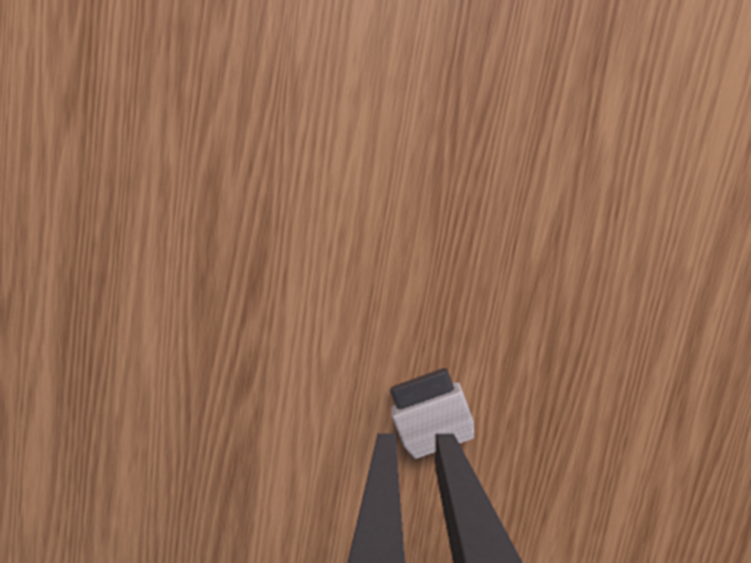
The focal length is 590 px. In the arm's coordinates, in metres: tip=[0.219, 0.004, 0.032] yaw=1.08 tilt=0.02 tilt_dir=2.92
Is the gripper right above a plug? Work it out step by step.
Plug: at (430, 411)
Spot straight below the gripper: (402, 350)
Gap right in the picture: about 0.011 m
Gap up in the picture: about -0.020 m
Picture right, in the arm's axes = (cos(yaw), sin(yaw)) = (cos(1.08), sin(1.08)) = (0.471, 0.882)
Picture up, in the arm's axes = (-sin(yaw), cos(yaw)) = (-0.882, 0.471)
Move = gap right * picture right + gap up * picture up = 0.011 * (0.471, 0.882) + (-0.020) * (-0.882, 0.471) = (0.023, 0.000) m
Target = tip + move = (0.219, 0.004) + (0.023, 0.000) = (0.242, 0.004) m
Length of the move = sqrt(0.023^2 + 0.000^2) = 0.023 m
Lined up (within 0.02 m)? 0.023 >= 0.02, so no
